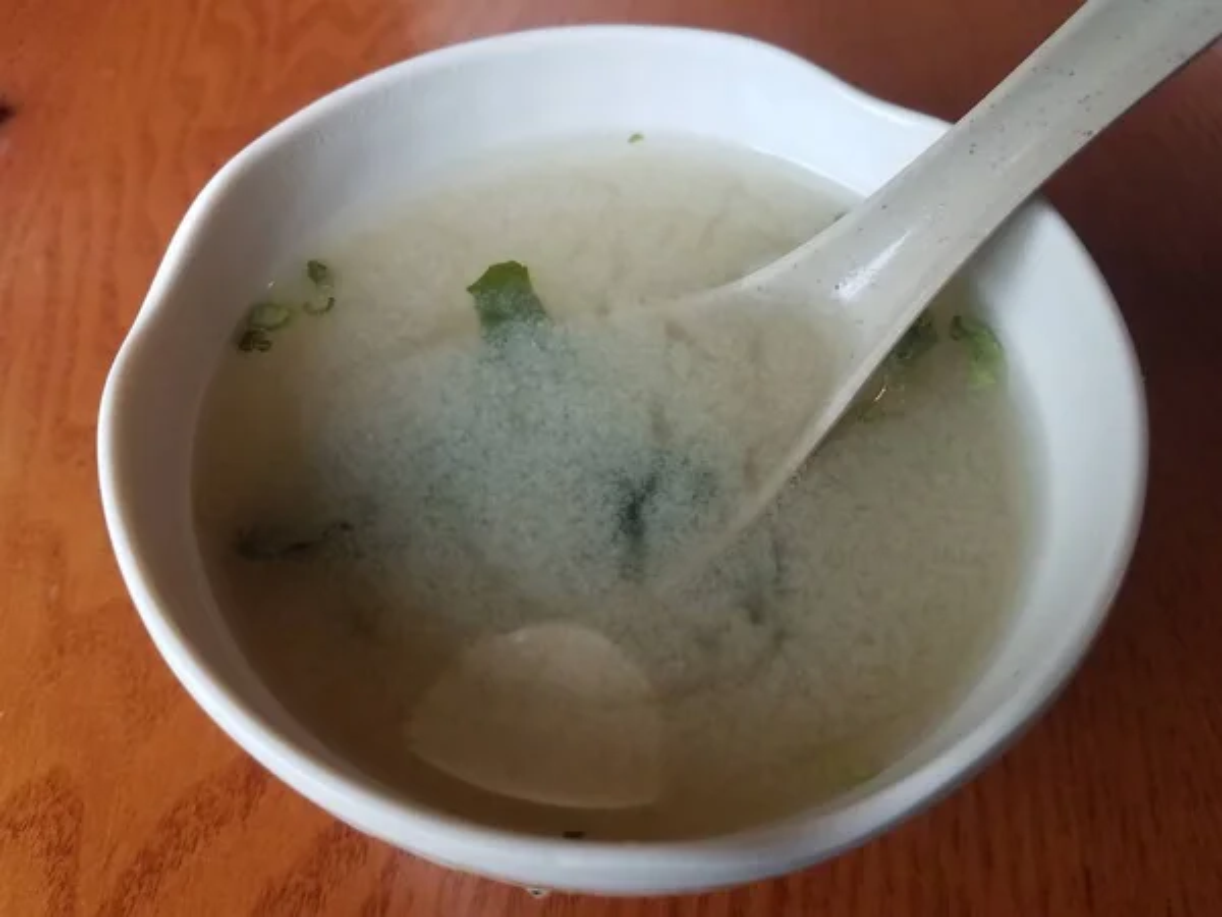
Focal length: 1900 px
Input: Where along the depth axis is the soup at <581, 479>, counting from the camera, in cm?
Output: 22.7
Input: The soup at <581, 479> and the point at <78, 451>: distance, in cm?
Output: 6.4
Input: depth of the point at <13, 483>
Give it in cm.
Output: 23.3
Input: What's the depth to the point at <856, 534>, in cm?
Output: 22.1
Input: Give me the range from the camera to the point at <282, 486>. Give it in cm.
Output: 22.6
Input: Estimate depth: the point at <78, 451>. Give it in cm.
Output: 23.6
